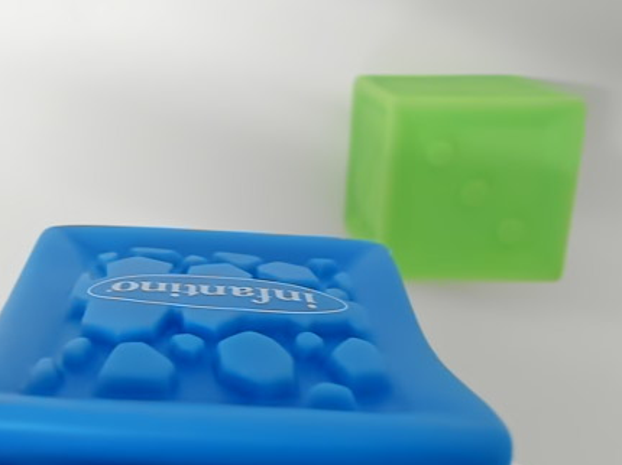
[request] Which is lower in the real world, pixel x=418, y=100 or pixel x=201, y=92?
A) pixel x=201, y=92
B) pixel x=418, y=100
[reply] A
